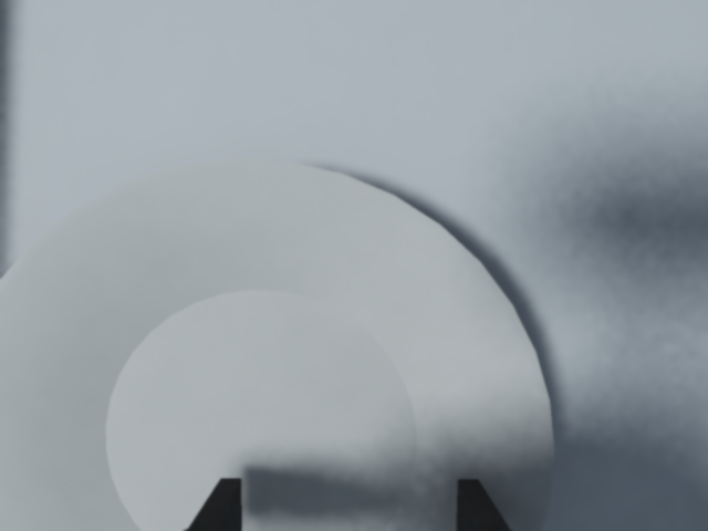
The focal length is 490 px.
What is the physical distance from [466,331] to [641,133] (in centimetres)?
8.1

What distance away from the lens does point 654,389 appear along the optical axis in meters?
0.157

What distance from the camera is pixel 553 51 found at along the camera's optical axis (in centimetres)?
14.5

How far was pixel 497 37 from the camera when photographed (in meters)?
0.144

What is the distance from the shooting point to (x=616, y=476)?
0.160 meters

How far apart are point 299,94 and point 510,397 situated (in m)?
0.108

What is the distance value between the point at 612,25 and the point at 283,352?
0.139 metres

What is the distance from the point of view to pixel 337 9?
0.143 metres

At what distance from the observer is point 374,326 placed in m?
0.148

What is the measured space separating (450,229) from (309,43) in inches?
2.74

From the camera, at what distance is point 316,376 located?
0.151 m

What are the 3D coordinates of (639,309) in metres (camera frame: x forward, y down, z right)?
(0.154, 0.014, 0.090)

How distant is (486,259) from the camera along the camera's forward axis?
0.497 ft

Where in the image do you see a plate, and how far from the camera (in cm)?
(262,362), 15.0 cm

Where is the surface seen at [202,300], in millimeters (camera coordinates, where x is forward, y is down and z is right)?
(148, 11, -46)
